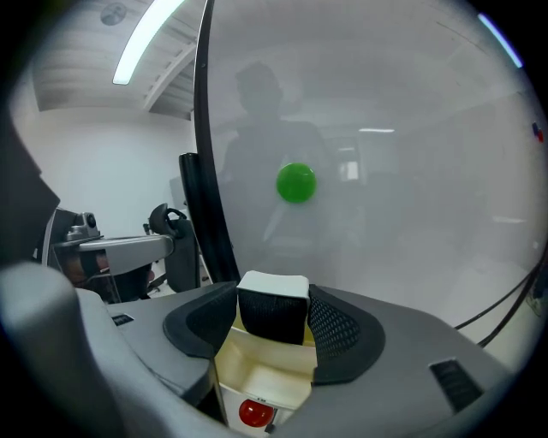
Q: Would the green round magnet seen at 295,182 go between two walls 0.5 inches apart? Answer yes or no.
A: no
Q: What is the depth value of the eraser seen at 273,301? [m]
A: 0.080 meters
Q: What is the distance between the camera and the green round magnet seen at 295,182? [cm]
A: 9.9 centimeters
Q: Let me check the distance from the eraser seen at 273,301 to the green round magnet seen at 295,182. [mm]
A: 90 millimeters
